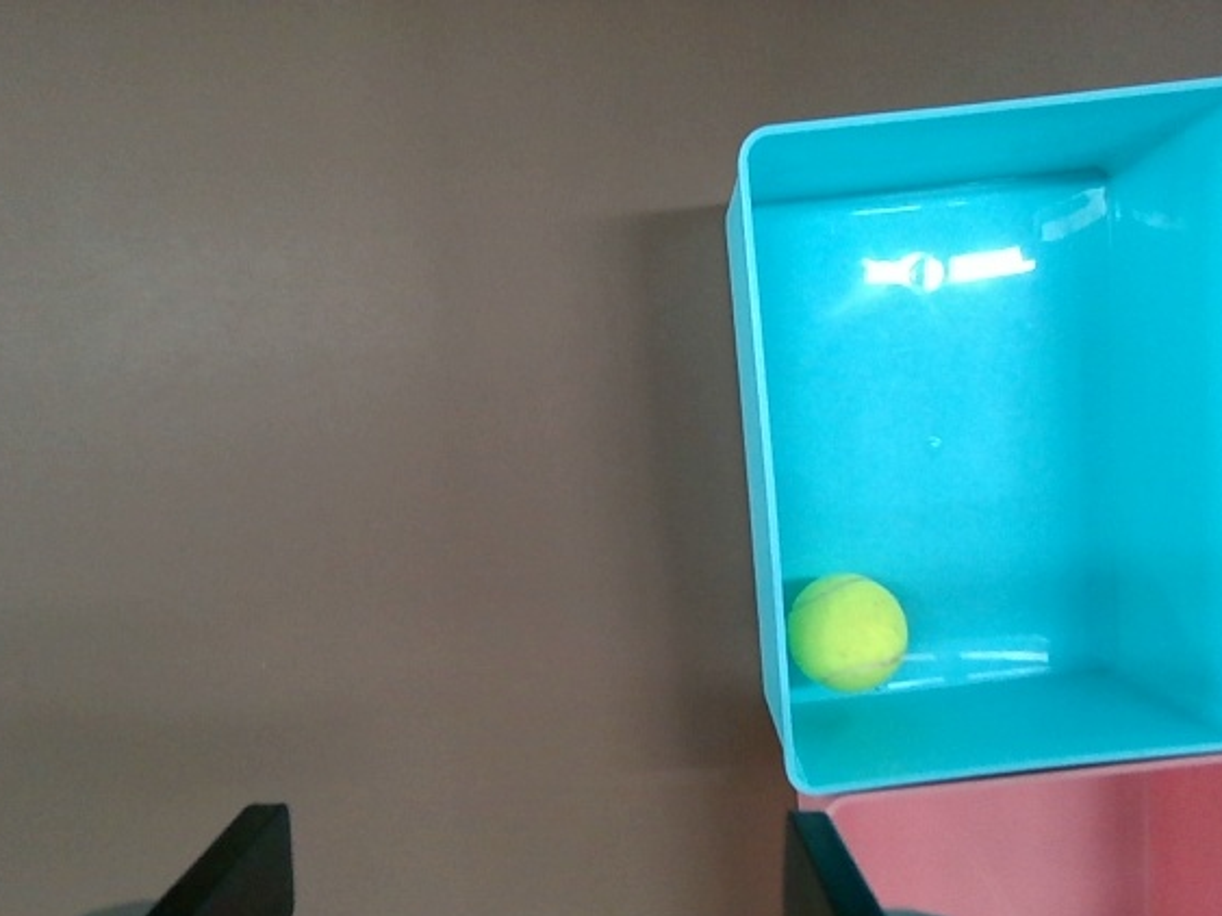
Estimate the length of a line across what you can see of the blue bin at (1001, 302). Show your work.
Actual span ~ 32.2 cm
Edges: (992, 105), (1045, 767)
Apparent span = sqrt((1045 - 992)**2 + (767 - 105)**2) = 664 px
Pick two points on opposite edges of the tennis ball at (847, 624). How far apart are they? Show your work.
Actual span ~ 6.4 cm
Edges: (847, 574), (847, 691)
Apparent span = 691 - 574 = 117 px
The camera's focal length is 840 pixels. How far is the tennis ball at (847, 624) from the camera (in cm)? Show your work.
Depth = focal length * actual span / apparent span = 840 * 6.4 / 117 = 45.9 cm
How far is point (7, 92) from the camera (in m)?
0.464
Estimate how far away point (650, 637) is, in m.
0.511
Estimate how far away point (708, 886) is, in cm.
53.2
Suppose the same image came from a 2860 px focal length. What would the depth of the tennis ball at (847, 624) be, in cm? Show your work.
Depth = focal length * actual span / apparent span = 2860 * 6.4 / 117 = 156.4 cm
